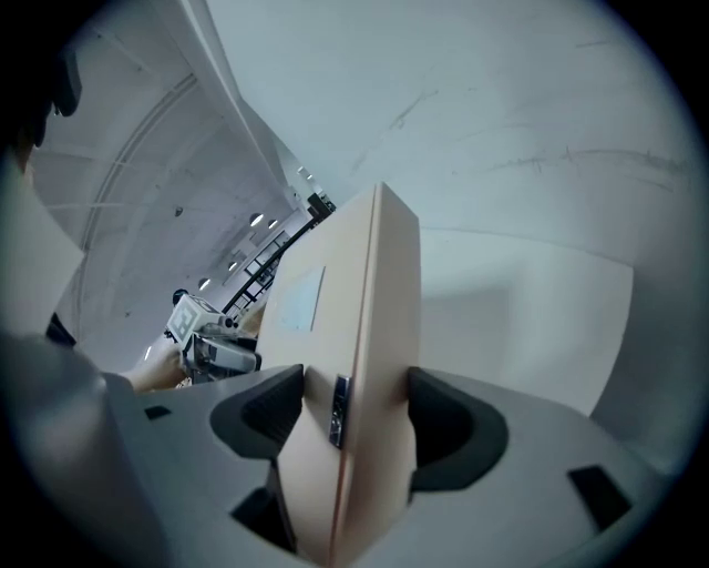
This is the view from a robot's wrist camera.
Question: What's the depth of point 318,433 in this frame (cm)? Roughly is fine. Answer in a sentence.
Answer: Its depth is about 9cm.

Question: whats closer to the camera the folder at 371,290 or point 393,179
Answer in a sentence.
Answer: The folder at 371,290 is closest.

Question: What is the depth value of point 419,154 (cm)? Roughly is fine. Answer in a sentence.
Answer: It's 30cm away.

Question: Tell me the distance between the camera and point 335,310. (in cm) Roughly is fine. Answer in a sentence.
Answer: Point 335,310 sits about 11cm away.

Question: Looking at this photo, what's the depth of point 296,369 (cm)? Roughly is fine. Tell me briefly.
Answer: Roughly 10cm.

